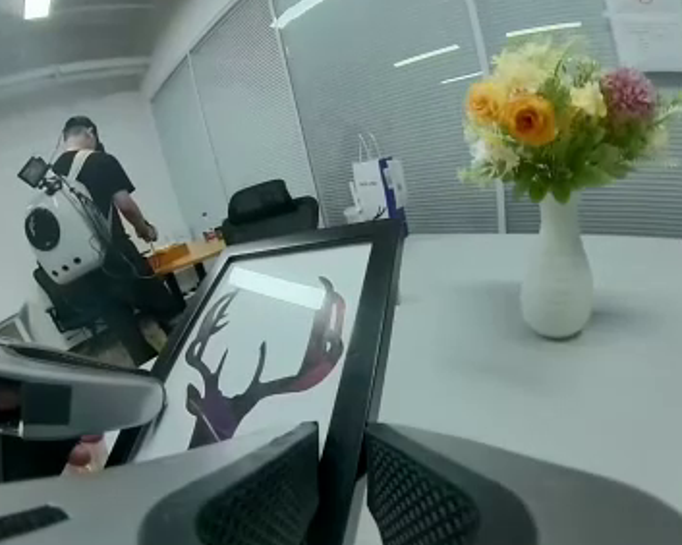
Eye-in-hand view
Please tell me the depth of the surface at column 346, row 109 as seen from the camera. Use meters.
=> Looks like 1.46 m.
The surface at column 383, row 138 is how far from the surface at column 240, row 136? Use meters.
=> I'd say 1.28 m.
Find the distance between the surface at column 275, row 468 and the camera. Use meters.
=> About 0.08 m.
Distance of the surface at column 491, row 389 from the lens? Use meters.
=> 0.30 m.
